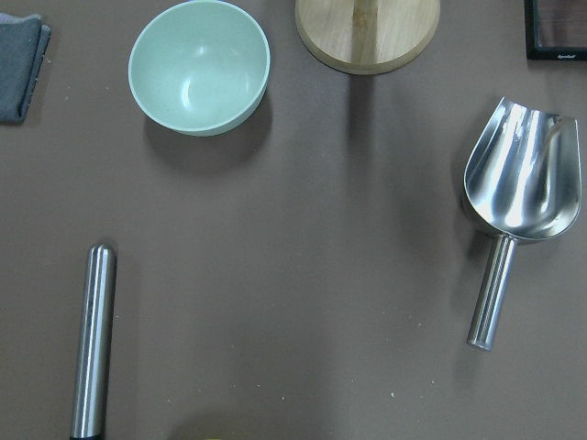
Check whether the distance from the camera to pixel <418, 60> is below 100 cm.
Answer:
yes
Quick check: how far is pixel <13, 412> from pixel <194, 60>? Tell me briefly.
Answer:
Around 38.8 cm, point to point.
Tell me how far it is between pixel <413, 136> and pixel <418, 60>. Tell me briefly.
Answer:
It comes to 8.3 cm.
depth from camera for pixel <13, 412>
Tell me briefly.
Answer:
Depth: 40.1 cm.
Give me the depth of pixel <509, 266>. Tell me briefly.
Answer:
33.9 cm from the camera.
